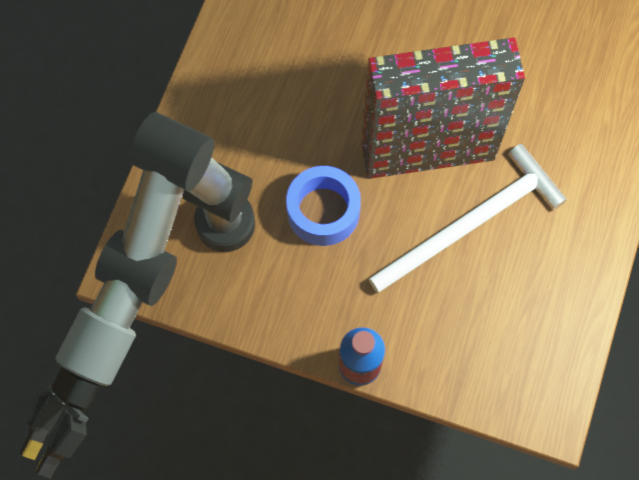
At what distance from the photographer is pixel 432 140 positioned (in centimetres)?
162.5

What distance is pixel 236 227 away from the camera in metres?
1.659

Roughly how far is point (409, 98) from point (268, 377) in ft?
3.861

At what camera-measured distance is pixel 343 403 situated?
2.506 meters

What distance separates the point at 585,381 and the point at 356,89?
568 mm

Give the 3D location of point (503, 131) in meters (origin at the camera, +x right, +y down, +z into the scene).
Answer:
(0.267, -0.157, 1.635)

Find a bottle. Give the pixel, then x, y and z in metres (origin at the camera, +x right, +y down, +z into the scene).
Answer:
(360, 356), at (0.056, 0.157, 1.518)

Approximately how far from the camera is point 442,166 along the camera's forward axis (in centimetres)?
172.5

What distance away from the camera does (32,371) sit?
8.296 feet

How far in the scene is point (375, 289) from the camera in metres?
1.658

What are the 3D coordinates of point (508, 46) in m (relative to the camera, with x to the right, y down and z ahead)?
(0.251, -0.256, 1.494)

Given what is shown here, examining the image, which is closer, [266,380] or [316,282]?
[316,282]

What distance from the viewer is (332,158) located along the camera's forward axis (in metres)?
1.738

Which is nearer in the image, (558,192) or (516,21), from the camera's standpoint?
(558,192)

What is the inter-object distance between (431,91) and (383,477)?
1209 millimetres

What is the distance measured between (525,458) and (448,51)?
4.092 feet

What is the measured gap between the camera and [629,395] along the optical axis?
251.2 centimetres

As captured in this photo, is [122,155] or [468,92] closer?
[468,92]
